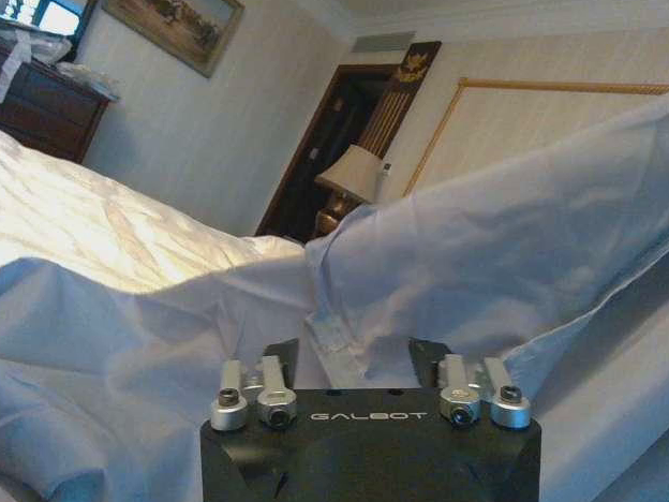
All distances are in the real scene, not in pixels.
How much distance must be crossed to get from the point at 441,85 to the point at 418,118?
0.253m

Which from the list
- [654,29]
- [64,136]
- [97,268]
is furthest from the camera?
[64,136]

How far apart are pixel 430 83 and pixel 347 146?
1.118 metres

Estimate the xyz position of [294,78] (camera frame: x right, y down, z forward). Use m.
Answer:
(-0.351, -1.505, 3.698)

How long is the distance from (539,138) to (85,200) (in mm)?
2059

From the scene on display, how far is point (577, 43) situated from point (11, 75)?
9.857 feet

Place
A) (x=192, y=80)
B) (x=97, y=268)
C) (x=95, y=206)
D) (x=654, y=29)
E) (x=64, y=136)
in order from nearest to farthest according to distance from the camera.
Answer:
(x=97, y=268) < (x=95, y=206) < (x=654, y=29) < (x=64, y=136) < (x=192, y=80)

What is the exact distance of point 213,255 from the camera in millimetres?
1151

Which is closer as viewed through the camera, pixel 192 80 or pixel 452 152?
pixel 452 152

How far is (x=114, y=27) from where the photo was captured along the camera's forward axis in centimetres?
287.1

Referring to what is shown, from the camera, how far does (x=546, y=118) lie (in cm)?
217.8

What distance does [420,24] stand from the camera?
3164 mm

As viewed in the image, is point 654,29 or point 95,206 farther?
point 654,29

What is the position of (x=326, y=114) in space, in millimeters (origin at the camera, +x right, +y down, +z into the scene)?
(-72, -1235, 3827)

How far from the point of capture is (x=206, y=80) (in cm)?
331.3

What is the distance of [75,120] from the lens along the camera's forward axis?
8.303 feet

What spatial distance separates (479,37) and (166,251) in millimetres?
2585

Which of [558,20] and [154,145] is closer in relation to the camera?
[558,20]

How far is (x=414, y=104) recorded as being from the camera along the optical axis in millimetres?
2937

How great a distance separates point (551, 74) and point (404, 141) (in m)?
0.956

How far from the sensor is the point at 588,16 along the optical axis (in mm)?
2183

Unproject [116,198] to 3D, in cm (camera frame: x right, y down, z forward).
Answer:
(-63.1, -15.0, 121.5)

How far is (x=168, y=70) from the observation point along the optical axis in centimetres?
314.1
